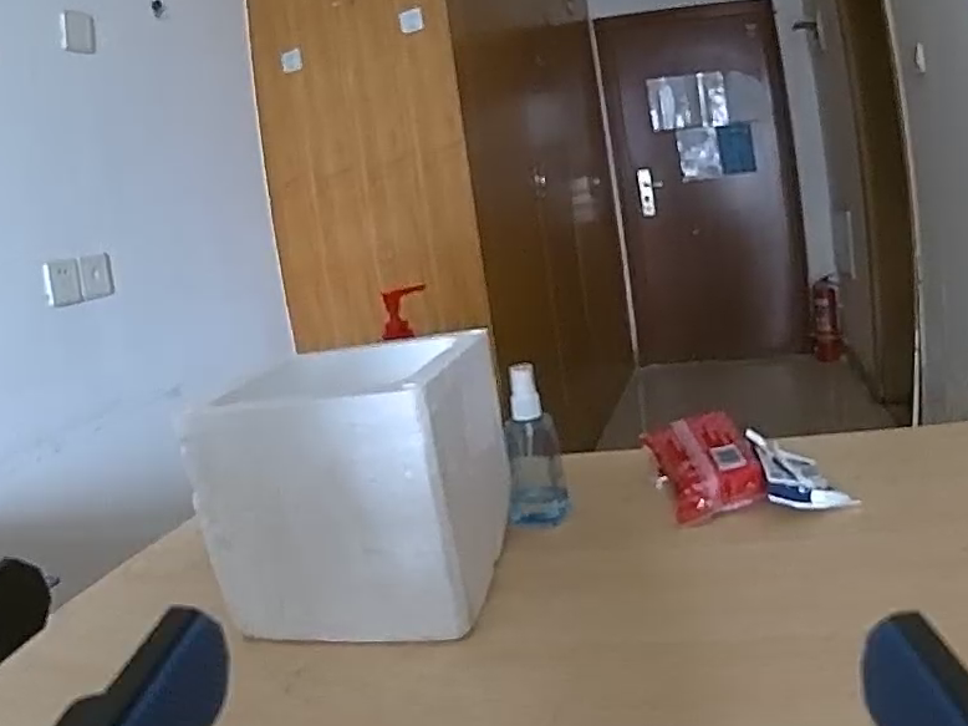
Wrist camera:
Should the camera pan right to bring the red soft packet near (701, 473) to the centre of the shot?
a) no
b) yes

b

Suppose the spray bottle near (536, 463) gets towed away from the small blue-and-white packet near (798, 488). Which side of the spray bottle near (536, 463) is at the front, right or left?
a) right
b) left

b

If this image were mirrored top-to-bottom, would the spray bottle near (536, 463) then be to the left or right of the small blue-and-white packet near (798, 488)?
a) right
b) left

b

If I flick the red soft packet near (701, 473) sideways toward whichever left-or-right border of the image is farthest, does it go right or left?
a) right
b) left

b

